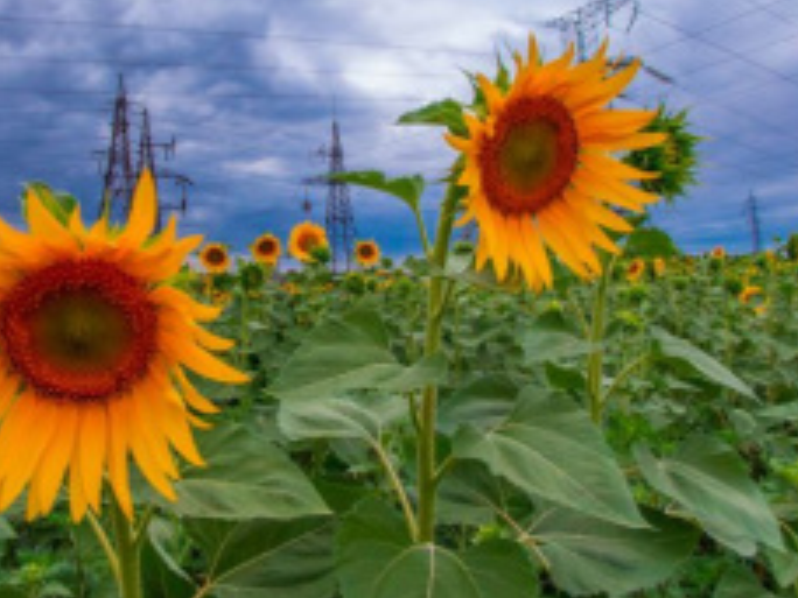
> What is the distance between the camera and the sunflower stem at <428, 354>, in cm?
The sunflower stem at <428, 354> sits about 77.5 centimetres away.
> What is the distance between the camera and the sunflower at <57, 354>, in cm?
The sunflower at <57, 354> sits about 71.9 centimetres away.
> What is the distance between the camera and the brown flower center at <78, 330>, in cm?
The brown flower center at <78, 330> sits about 71.8 centimetres away.
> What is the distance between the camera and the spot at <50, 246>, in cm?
The spot at <50, 246> sits about 67.3 centimetres away.
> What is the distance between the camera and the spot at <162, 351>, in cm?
The spot at <162, 351> sits about 72.2 centimetres away.
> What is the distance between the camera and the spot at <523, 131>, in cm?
The spot at <523, 131> sits about 90.0 centimetres away.
